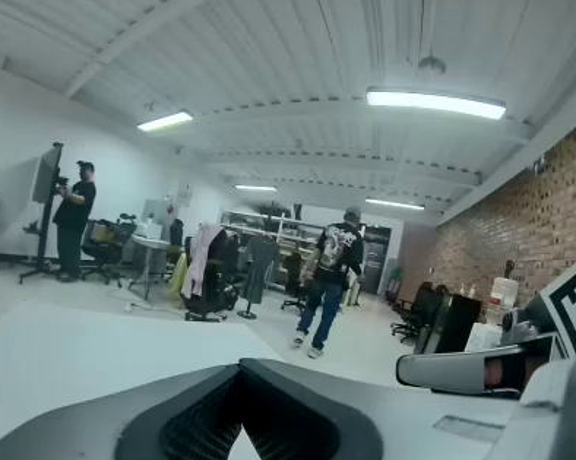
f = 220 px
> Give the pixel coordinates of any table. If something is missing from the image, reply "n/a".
51,358
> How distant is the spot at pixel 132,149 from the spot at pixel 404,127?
around 4.21 metres
